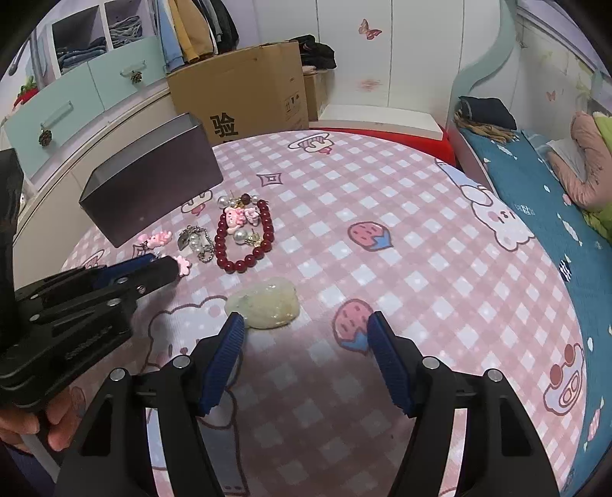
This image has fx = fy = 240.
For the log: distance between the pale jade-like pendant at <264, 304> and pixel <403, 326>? ~0.08 metres
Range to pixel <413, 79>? ~0.95 metres
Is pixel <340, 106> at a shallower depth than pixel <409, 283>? no
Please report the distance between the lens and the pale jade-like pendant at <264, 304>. ~0.13 metres
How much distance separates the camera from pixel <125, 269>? ~0.13 metres
